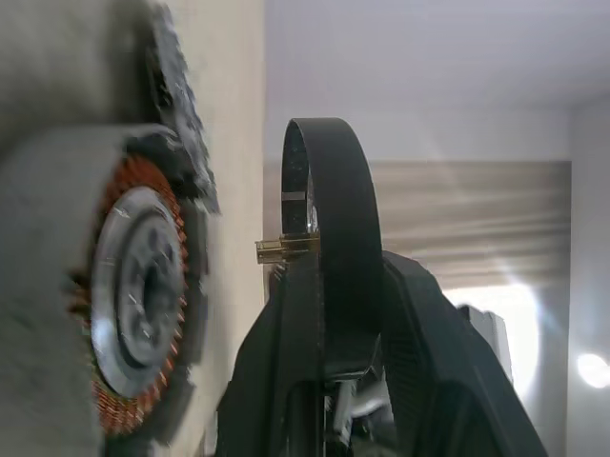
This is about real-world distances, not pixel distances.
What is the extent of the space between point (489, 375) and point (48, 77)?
0.430 ft

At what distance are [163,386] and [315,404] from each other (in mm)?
102

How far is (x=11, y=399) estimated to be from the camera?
0.078 metres

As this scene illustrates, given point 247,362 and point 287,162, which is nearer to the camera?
point 247,362

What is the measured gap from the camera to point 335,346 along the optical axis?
8.9 centimetres

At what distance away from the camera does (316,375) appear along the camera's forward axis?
6.1 cm

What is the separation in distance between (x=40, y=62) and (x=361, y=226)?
0.098m

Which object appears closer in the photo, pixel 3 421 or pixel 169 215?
pixel 3 421

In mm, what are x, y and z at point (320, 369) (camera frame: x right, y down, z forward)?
(2, 23, 62)

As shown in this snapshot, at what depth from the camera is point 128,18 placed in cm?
14.8

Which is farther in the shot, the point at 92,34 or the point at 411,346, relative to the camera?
the point at 92,34

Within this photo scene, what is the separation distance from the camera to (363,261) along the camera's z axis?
89 millimetres

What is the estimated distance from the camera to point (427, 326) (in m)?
0.068

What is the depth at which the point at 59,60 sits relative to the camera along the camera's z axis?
0.109 metres

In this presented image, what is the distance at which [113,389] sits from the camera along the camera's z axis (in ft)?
0.341

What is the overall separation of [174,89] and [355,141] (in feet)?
0.295

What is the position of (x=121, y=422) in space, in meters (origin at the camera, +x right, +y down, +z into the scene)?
(-0.056, 0.058, 0.112)

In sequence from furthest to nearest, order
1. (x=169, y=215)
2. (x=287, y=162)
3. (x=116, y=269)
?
(x=287, y=162), (x=169, y=215), (x=116, y=269)

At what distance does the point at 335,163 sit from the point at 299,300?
1.69 inches

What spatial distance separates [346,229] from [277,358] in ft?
0.121

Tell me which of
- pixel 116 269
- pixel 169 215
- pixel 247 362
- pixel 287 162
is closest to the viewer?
pixel 247 362

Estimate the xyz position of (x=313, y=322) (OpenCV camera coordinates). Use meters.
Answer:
(0.001, 0.017, 0.068)

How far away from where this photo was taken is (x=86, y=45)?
0.123m
